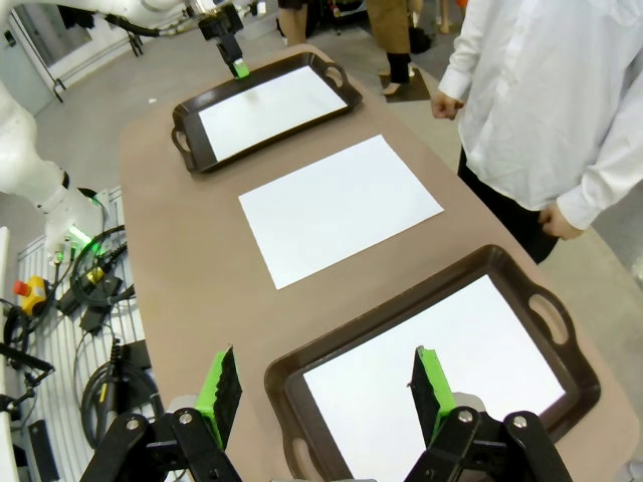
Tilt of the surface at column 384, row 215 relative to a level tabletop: 1°
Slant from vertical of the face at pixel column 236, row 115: 89°
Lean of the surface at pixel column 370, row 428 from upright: 89°
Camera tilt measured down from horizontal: 57°
